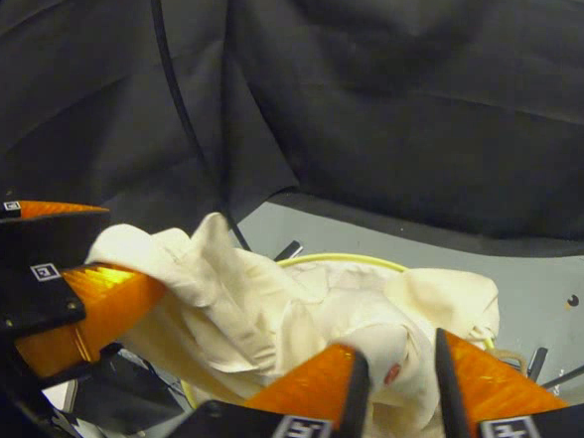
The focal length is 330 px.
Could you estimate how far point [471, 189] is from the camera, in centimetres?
83.3

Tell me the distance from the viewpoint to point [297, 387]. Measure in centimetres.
10.2

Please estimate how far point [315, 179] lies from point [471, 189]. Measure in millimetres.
528

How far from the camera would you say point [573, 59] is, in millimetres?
422

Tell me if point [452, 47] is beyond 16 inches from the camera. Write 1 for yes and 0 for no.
1

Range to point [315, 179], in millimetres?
1108

